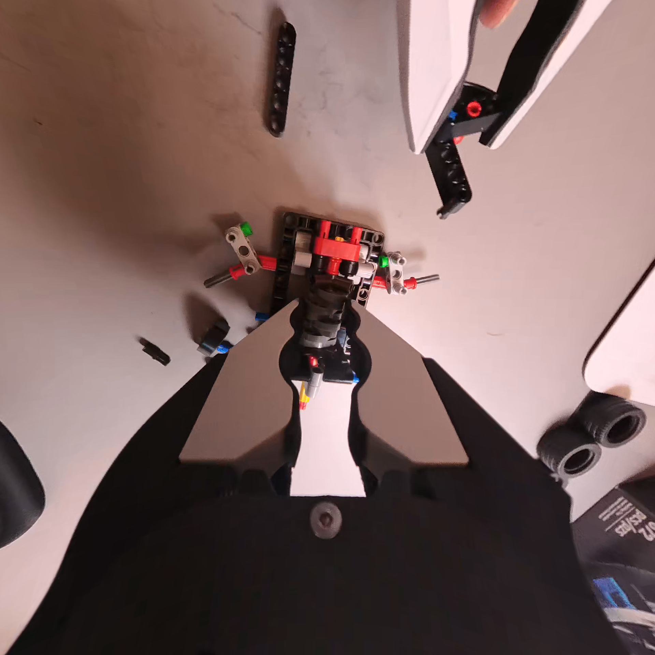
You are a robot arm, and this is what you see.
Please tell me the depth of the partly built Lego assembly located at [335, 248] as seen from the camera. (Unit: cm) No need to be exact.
13 cm
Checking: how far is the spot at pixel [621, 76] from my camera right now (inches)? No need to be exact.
6 in
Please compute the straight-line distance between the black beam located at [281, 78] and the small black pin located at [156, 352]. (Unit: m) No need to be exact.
0.15 m
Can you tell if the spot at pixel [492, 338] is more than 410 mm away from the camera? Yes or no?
No
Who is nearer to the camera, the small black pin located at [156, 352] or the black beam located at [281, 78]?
The black beam
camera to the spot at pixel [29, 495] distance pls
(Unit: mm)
177 mm
